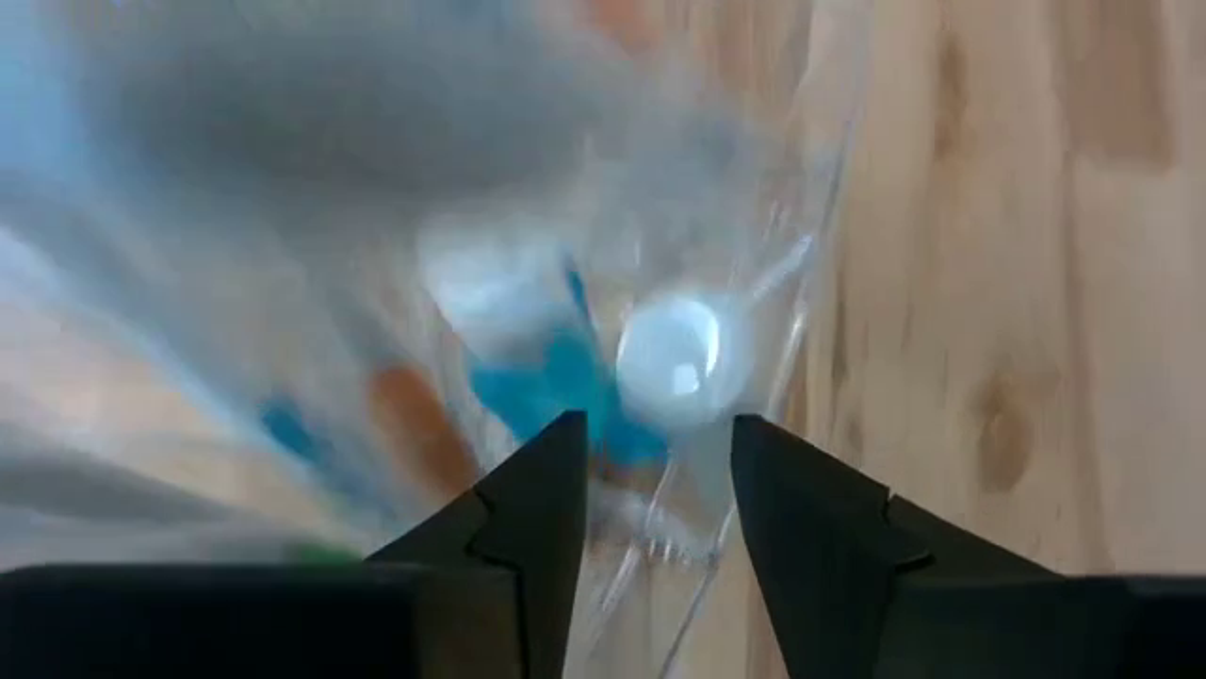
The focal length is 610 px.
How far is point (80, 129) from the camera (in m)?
0.202
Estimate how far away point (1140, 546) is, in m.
0.194
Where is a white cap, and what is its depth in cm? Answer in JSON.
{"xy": [684, 361], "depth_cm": 19.8}
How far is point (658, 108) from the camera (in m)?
0.213
